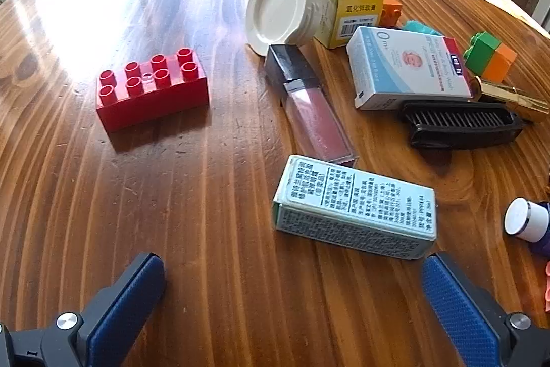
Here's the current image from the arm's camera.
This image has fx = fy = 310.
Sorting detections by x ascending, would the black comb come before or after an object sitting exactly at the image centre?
After
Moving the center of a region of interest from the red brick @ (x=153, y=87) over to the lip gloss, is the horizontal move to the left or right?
Right
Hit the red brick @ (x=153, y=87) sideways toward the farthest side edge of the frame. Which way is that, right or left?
Right
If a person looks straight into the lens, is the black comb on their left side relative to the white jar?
Yes
